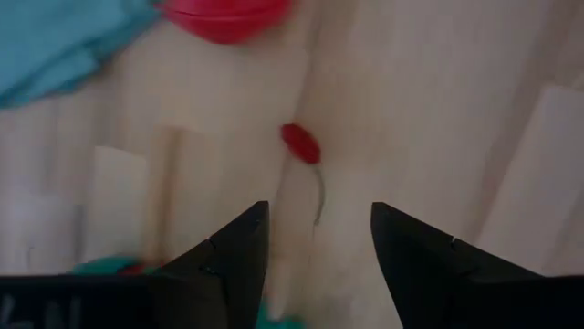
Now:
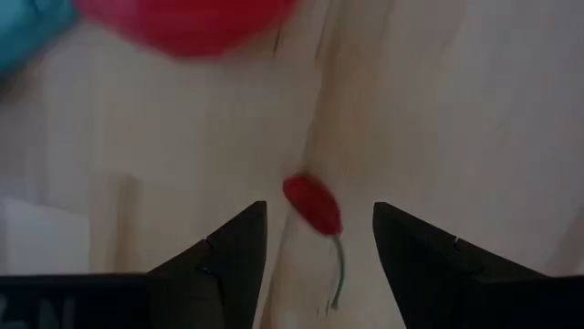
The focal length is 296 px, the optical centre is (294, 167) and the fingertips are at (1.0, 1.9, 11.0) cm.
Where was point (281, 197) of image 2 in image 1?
[280, 142]
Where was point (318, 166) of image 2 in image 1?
[305, 118]
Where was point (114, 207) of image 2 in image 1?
[166, 151]
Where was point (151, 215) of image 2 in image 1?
[191, 156]
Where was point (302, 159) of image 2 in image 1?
[294, 113]
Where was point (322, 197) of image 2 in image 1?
[307, 138]
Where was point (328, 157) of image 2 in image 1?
[312, 113]
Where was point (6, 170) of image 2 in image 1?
[99, 123]
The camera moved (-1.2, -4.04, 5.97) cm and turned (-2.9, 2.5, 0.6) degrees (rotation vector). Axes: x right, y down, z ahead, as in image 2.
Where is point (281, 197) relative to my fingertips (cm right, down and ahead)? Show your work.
Same point in image 1: (280, 142)
Lens distortion: small
Without the rotation = (280, 142) rotated by (2.9, -2.5, -0.6) degrees = (267, 127)
Parallax in y = 127 − 197 = -70 px
Pixels from centre = 127 − 167 = -40 px
Depth = (focal length × move down − pixels from centre × move ahead) ÷ parallax = (296 × (-4.04) − (-40) × 5.97) ÷ (-70) = (-1195.84 − (-238.8)) ÷ (-70) = -957.04 ÷ (-70) = 13.7 cm
Right of the camera = (x − centre x) × depth ÷ focal length = (281 − 294) × 13.7 ÷ 296 = -0.6 cm
Down from the camera = (y − centre y) × depth ÷ focal length = (197 − 167) × 13.7 ÷ 296 = 1.4 cm
From the fingertips = (right, down, depth) − fingertips = (-0.6, 1.4, 13.7) − (1.0, 1.9, 11.0) = (-1.6, -0.5, 2.7) cm
Is that point where the fingertips would close? no
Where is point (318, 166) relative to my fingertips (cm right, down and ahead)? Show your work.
Same point in image 1: (305, 118)
Lens distortion: small
Without the rotation = (305, 118) rotated by (2.9, -2.5, -0.6) degrees = (292, 102)
Parallax in y = 102 − 166 = -64 px
Pixels from centre = 102 − 167 = -65 px
Depth = (focal length × move down − pixels from centre × move ahead) ÷ parallax = (296 × (-4.04) − (-65) × 5.97) ÷ (-64) = (-1195.84 − (-388.05)) ÷ (-64) = -807.79 ÷ (-64) = 12.6 cm
Right of the camera = (x − centre x) × depth ÷ focal length = (318 − 294) × 12.6 ÷ 296 = 1.0 cm
Down from the camera = (y − centre y) × depth ÷ focal length = (166 − 167) × 12.6 ÷ 296 = 0.0 cm
From the fingertips = (right, down, depth) − fingertips = (1.0, 0.0, 12.6) − (1.0, 1.9, 11.0) = (0.0, -1.9, 1.6) cm
Is that point where the fingertips would close? no
